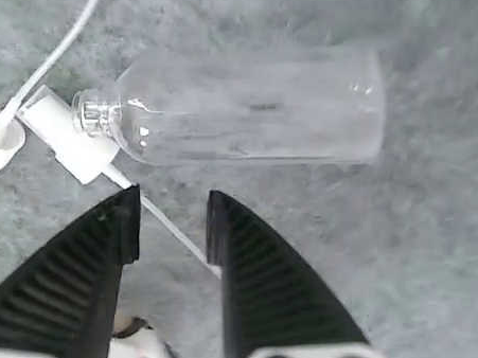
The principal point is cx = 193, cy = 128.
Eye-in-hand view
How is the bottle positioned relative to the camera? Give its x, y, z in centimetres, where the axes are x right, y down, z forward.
4.3, -1.0, 20.1

